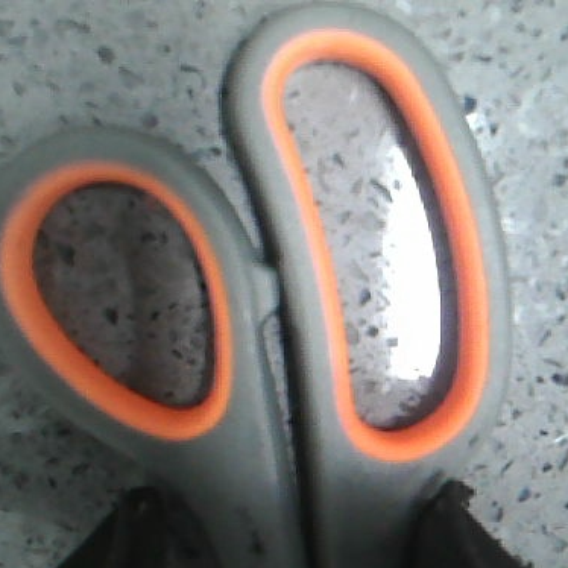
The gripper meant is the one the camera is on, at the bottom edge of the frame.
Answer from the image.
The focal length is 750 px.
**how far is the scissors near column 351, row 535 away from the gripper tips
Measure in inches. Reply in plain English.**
From the fingertips, the distance to the scissors near column 351, row 535 comes to 0.4 in.

